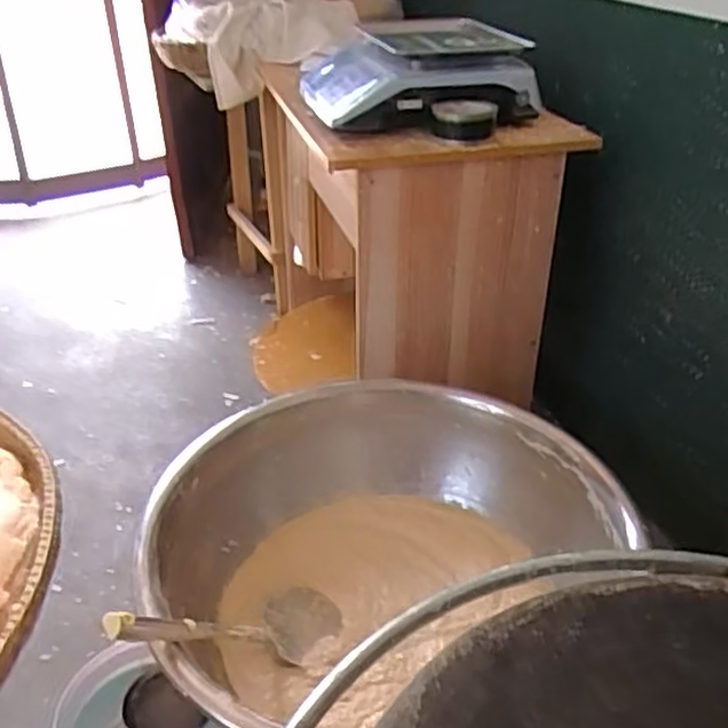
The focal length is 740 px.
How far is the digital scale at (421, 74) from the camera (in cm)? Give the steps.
Edges: (299, 85), (535, 70)
Actual size ≈ 39.3 cm
Apparent size = sqrt((535 - 299)^2 + (85 - 70)^2) = 236 px
Distance = focal length * actual size / apparent size = 740 * 39.3 / 236 = 123.2 cm
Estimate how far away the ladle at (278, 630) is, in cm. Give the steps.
Edges: (101, 625), (341, 625)
Actual size ≈ 27.4 cm
Apparent size = 341 - 101 = 240 px
Distance = focal length * actual size / apparent size = 740 * 27.4 / 240 = 84.5 cm
